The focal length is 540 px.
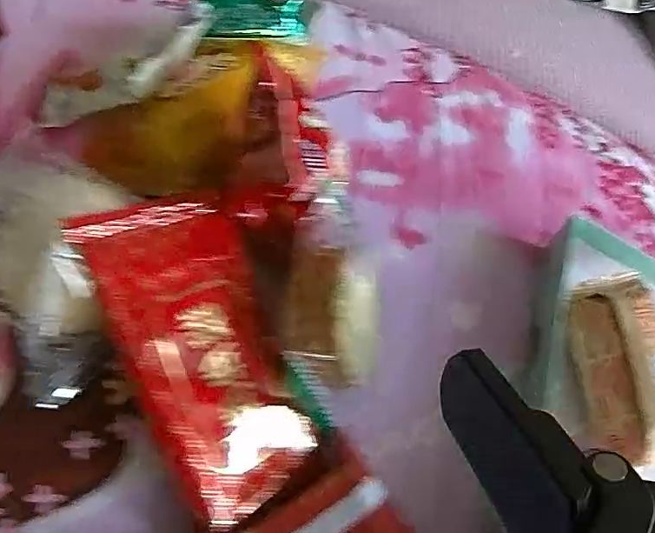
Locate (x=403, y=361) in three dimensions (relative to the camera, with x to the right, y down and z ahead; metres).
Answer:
(0.032, 0.039, 0.217)

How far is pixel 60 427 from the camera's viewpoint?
0.16 meters

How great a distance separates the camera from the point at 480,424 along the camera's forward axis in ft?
0.33

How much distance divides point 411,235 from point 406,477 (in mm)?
111

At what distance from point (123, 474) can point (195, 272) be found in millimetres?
75

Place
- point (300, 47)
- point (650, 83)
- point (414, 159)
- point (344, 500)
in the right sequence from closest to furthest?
1. point (344, 500)
2. point (300, 47)
3. point (414, 159)
4. point (650, 83)

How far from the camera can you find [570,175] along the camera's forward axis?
0.31 m

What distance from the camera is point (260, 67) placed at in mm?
183

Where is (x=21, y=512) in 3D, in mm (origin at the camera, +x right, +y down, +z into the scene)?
(-96, 87, 144)

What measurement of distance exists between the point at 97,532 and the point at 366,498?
0.290 ft

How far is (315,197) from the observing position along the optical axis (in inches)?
7.11

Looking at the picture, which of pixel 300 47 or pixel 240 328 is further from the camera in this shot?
pixel 300 47

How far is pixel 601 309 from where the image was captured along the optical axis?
0.22m

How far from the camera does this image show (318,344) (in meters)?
0.16

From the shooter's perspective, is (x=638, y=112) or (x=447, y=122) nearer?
(x=447, y=122)

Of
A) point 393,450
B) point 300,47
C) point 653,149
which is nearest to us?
point 393,450

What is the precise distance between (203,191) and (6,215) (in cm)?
6.9

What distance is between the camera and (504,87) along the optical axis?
1.114ft

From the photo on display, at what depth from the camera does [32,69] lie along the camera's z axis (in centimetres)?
22.3

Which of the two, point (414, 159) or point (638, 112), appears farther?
point (638, 112)

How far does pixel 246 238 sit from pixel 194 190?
25 millimetres

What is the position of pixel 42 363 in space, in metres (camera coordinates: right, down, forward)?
(-0.087, 0.033, 0.148)

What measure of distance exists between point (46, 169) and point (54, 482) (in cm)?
11.0
